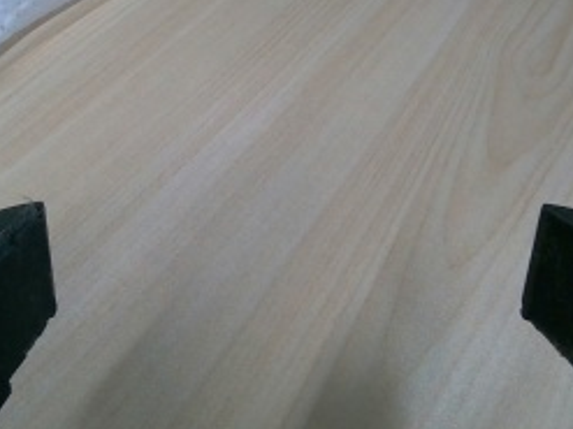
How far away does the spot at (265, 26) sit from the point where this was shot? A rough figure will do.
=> 0.19 m
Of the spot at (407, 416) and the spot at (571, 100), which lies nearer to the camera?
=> the spot at (407, 416)
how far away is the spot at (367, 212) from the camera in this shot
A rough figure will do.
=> 0.15 m
